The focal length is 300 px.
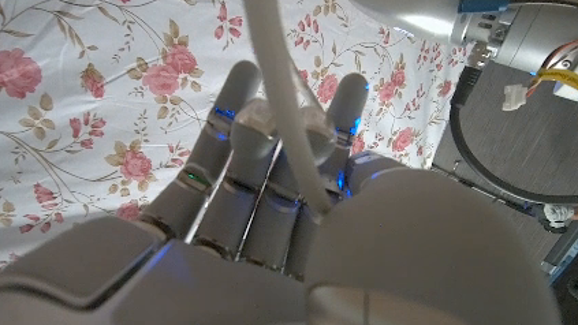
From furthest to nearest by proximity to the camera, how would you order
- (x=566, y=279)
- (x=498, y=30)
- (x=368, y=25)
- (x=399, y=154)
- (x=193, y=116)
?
(x=566, y=279) → (x=399, y=154) → (x=368, y=25) → (x=193, y=116) → (x=498, y=30)

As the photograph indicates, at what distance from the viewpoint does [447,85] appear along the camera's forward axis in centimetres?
104.8

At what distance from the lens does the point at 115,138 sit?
21.46 inches

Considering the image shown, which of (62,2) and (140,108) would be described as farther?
(140,108)

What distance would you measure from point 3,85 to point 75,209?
22.2 centimetres

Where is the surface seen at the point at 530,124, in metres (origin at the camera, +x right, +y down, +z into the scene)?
(1.281, -0.174, 1.731)

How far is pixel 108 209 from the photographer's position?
585 millimetres

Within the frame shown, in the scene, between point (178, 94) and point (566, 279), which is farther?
point (566, 279)

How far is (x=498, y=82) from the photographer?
1847 mm

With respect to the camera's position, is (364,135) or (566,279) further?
(566,279)

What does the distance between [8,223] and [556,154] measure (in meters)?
2.183

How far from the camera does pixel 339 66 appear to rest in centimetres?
76.5

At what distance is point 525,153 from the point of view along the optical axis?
68.97 inches

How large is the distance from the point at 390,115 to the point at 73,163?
81.1cm

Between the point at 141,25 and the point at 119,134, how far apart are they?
178mm

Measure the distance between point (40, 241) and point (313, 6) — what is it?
693 millimetres

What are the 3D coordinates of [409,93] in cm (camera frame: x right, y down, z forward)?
(35.4, -18.4, 95.4)

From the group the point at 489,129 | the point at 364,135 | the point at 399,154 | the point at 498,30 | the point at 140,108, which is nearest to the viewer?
the point at 498,30

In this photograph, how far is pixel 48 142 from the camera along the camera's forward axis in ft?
1.616

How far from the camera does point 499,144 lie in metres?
1.848

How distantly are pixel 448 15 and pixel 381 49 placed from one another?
2.001 feet

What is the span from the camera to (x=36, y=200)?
503 mm

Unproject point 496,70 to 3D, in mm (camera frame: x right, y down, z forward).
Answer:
(1167, -469, 1856)
